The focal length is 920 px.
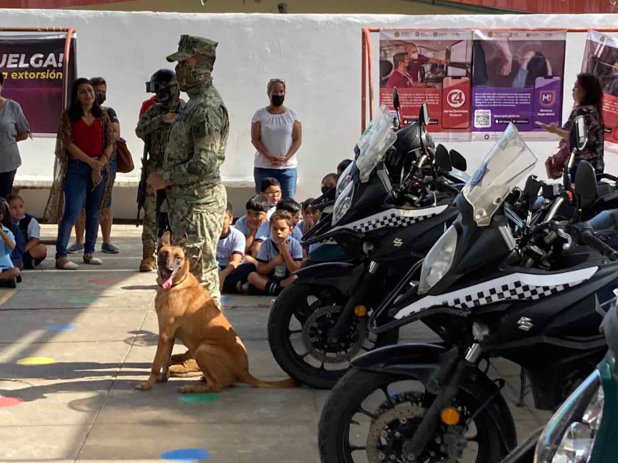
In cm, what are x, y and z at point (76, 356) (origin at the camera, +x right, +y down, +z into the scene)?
(-154, 83, 614)

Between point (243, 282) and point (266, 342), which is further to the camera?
point (243, 282)

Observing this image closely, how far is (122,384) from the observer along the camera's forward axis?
18.1 feet

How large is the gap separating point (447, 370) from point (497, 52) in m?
7.68

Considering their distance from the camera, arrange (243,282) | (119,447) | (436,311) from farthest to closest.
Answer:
1. (243,282)
2. (119,447)
3. (436,311)

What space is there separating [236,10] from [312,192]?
6.09m

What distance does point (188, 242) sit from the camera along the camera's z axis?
18.6ft

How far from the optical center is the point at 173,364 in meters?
5.84

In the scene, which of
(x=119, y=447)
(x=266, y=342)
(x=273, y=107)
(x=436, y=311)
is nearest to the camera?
(x=436, y=311)

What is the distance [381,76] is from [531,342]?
24.4ft

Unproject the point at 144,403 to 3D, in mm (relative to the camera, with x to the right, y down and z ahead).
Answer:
(-918, 961, 5158)

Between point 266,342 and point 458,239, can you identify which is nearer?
point 458,239

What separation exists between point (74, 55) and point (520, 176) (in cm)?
836

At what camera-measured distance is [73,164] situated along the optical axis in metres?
9.04

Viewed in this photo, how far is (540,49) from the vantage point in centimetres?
1051

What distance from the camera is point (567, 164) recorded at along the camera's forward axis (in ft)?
14.7

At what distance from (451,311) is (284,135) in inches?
279

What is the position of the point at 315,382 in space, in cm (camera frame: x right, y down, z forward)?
(3, 87, 534)

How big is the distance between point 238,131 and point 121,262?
295 cm

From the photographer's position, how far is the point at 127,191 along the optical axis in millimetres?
12137

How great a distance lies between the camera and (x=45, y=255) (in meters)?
9.37

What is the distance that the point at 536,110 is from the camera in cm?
1055
